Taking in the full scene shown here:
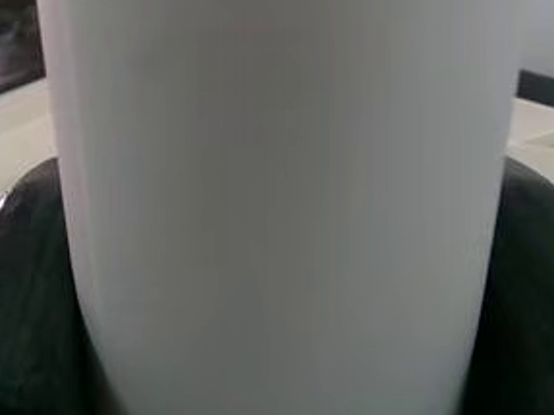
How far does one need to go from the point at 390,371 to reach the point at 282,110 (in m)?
0.023

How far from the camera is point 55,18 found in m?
0.057

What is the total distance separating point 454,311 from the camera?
0.212 ft

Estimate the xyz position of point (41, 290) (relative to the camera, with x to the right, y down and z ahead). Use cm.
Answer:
(-1.9, 0.7, 6.3)

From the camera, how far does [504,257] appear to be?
68 millimetres

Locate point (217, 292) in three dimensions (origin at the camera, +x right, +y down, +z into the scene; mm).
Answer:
(-4, 6, 58)

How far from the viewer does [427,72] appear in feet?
0.183

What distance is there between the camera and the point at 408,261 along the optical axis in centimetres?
6.0

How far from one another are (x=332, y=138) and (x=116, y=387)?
0.028 m

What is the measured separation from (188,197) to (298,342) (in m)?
0.014

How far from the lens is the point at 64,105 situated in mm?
59

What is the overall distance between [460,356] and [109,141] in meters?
0.033

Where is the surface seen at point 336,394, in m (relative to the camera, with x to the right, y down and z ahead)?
(0.004, 0.014, 0.062)

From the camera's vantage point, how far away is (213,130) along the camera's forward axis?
5.5 centimetres

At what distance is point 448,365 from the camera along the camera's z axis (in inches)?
2.62

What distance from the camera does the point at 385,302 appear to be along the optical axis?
0.060 m
